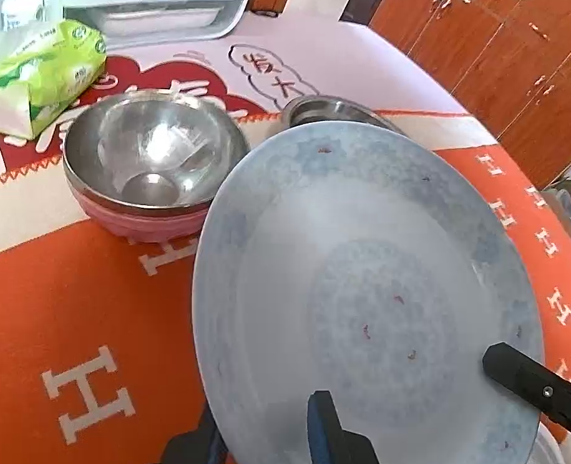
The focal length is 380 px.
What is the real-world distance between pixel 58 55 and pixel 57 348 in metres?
0.26

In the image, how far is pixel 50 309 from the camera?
0.673ft

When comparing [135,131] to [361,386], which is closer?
[361,386]

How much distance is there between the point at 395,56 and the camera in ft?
2.31

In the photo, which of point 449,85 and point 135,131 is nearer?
point 135,131

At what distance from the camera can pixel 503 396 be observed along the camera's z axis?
15.5cm

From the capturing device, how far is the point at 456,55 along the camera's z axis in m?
1.75

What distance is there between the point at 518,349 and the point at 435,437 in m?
0.07

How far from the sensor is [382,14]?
2.00 meters

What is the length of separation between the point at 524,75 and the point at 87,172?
6.448 feet

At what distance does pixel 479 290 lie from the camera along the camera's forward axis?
18.2cm

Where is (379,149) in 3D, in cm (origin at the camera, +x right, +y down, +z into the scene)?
(4.3, -3.9, 17.3)

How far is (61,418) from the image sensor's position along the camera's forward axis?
0.17 metres

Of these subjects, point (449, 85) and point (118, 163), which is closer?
point (118, 163)

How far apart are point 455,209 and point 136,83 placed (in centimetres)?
34.2

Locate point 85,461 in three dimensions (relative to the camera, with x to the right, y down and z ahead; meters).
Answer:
(-0.110, 0.120, 0.160)

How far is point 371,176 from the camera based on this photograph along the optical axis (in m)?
0.18
